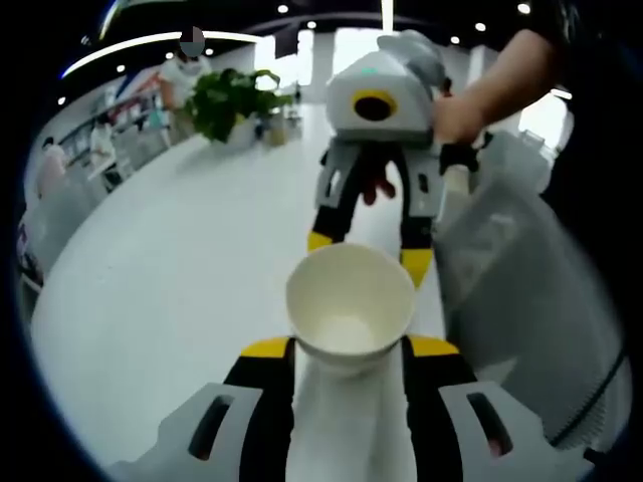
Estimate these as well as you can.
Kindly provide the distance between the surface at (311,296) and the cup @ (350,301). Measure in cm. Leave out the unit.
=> 3.0
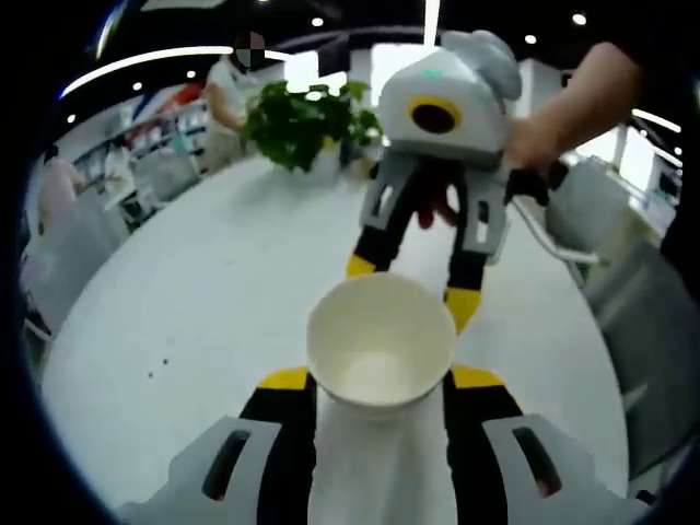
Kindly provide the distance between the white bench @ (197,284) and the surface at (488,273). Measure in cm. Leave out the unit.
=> 45.2
